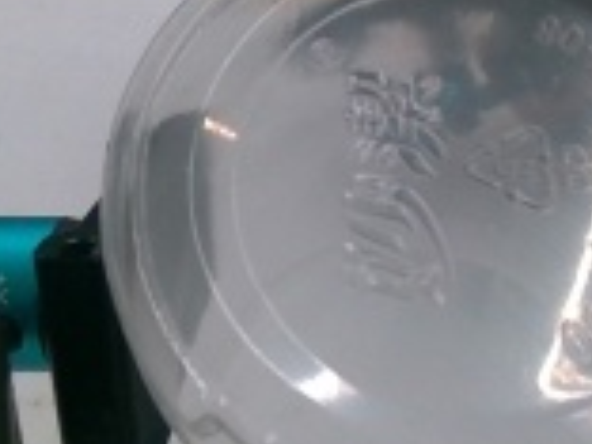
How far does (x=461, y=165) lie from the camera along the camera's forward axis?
79mm

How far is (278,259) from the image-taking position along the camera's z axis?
7.8cm

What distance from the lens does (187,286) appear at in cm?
7.8

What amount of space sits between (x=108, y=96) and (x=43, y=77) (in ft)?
0.150

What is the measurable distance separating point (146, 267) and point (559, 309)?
39 millimetres

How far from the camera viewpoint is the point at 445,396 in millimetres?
74

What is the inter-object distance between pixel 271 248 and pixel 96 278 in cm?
1.8

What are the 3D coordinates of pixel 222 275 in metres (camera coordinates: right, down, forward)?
(-0.007, 0.005, 0.078)

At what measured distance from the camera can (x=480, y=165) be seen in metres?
0.079

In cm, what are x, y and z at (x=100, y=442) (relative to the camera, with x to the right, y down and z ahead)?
(-2.0, 2.3, 8.9)

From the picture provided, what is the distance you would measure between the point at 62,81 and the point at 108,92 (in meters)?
0.030

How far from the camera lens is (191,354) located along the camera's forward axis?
0.248ft

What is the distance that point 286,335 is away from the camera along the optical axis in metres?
0.076

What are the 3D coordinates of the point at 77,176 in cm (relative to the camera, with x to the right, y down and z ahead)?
(-10.0, -2.2, 38.9)

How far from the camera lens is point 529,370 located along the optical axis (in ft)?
0.242

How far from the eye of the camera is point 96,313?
84 millimetres
